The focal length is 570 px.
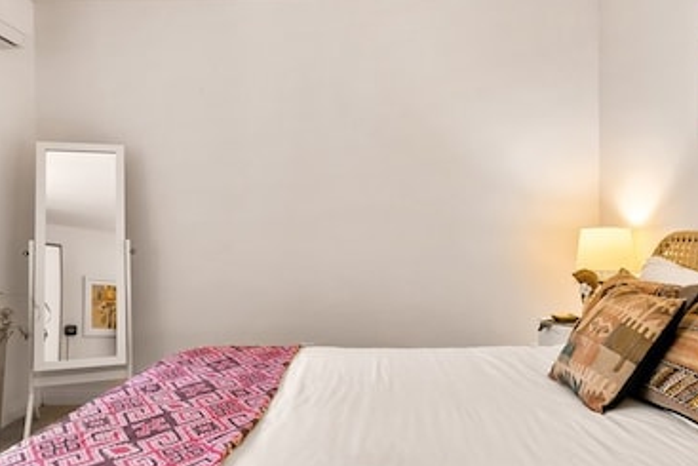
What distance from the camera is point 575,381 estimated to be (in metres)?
1.75

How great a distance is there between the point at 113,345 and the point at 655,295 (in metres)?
2.93

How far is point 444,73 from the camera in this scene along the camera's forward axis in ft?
11.7

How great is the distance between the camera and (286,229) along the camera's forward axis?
3.60 m

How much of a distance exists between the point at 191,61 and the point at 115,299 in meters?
1.55

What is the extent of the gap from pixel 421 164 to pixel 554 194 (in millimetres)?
848

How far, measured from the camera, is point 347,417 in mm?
1547

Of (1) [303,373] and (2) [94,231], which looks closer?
(1) [303,373]

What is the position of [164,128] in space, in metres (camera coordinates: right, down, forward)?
(-1.17, -0.66, 3.63)

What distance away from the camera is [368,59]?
141 inches

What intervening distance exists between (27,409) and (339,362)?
2.19m

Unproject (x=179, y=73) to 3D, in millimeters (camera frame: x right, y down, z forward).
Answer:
(-1066, -1003, 3630)

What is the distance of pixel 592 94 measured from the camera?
11.5 feet

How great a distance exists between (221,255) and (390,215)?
3.62 ft

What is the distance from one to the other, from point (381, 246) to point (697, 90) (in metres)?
1.86

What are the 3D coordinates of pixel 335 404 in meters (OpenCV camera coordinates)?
(-0.04, 0.52, 1.69)

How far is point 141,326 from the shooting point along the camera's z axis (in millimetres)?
3624

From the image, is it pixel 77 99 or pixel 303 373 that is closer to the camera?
pixel 303 373

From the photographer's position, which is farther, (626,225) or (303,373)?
(626,225)

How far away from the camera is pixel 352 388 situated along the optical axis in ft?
6.09

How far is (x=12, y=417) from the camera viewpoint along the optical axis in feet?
11.2
